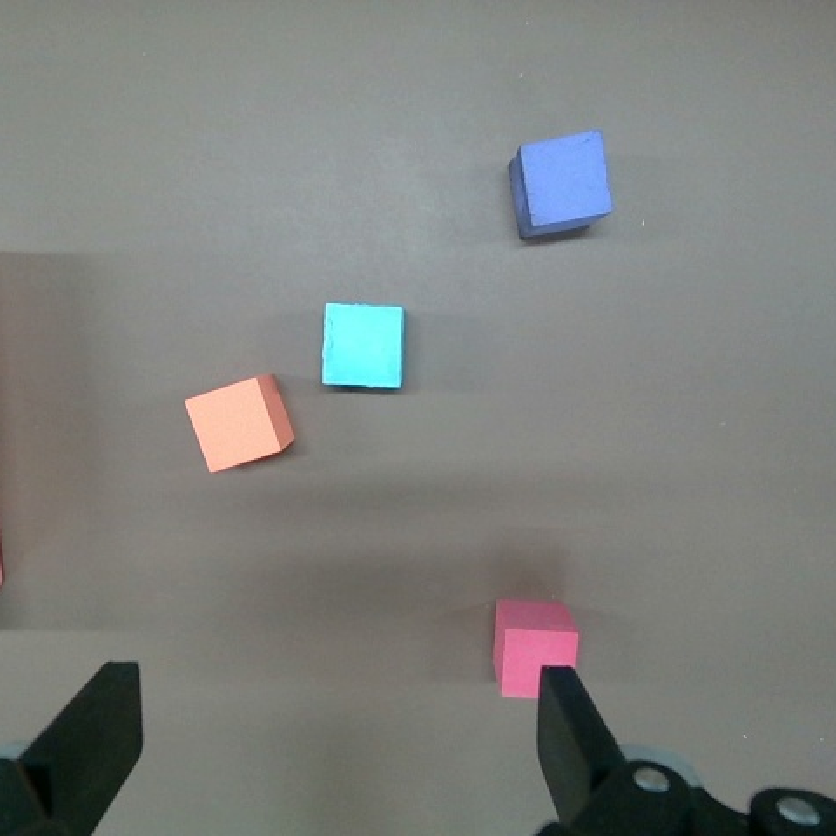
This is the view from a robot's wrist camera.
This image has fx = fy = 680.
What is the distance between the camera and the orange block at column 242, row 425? about 20.3 inches
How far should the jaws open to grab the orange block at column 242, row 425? about 2.8 inches
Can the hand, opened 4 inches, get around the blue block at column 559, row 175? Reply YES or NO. YES
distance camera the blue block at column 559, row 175 about 18.9 inches
